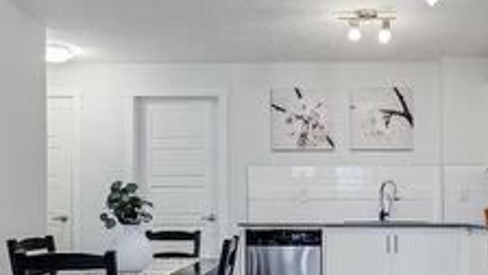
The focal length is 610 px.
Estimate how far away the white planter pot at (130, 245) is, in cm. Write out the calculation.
Edges: (132, 224), (132, 272)
Real span ≈ 21.9 cm
Span in the image = 272 - 224 = 48 px
Depth = focal length × real span / span in the image = 610 × 21.9 / 48 = 278.3 cm
